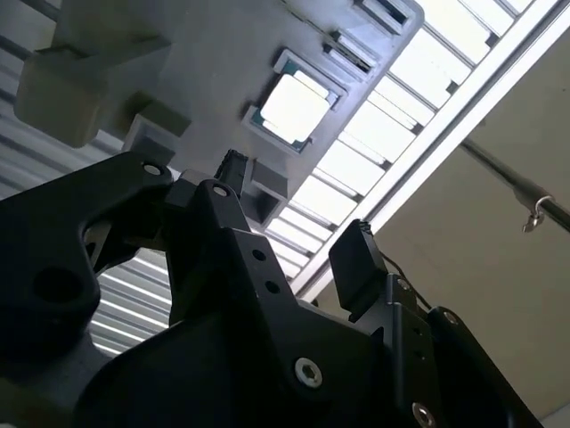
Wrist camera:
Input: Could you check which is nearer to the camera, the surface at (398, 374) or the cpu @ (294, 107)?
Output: surface at (398, 374)
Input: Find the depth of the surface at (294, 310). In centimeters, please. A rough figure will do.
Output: 7
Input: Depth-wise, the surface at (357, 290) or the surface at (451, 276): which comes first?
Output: surface at (357, 290)
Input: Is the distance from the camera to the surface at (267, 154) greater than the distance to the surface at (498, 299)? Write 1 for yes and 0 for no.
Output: 0
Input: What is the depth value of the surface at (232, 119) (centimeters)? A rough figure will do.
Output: 28
